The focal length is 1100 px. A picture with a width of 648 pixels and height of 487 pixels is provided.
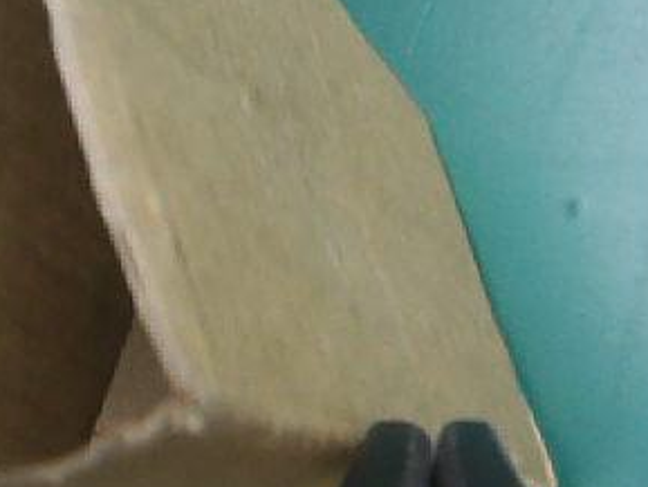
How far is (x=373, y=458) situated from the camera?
0.107 metres

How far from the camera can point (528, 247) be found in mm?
269

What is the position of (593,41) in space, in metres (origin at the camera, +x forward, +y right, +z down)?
(0.271, 0.067, -0.050)

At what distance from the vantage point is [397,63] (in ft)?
0.949

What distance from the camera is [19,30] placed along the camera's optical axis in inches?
5.53

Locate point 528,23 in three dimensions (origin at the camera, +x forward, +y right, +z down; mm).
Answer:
(278, 52, -56)

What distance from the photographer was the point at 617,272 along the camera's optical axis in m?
0.260

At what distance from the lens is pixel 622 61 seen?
0.267 meters

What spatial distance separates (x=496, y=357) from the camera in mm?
250

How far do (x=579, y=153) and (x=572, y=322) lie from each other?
4.1 cm

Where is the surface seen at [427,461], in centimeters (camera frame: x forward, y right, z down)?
(10.8, 1.0, 2.1)

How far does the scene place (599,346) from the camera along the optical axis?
0.259m

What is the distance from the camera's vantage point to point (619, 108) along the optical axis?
26.6 centimetres
